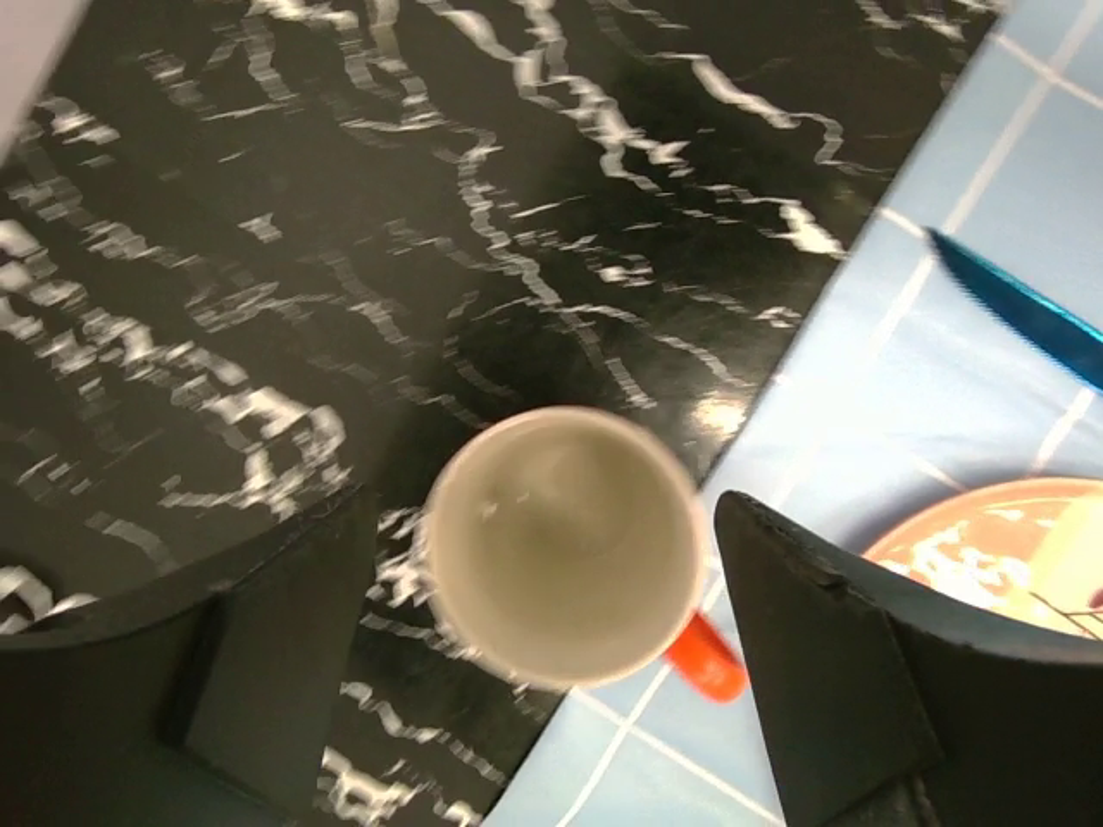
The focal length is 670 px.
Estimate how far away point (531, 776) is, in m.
0.299
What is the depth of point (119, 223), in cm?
31.4
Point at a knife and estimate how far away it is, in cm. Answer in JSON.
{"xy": [1017, 310], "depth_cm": 27.7}
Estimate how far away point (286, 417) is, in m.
0.308
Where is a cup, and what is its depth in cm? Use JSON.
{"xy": [560, 548], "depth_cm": 28.2}
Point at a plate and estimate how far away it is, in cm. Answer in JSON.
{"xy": [991, 552], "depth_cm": 27.4}
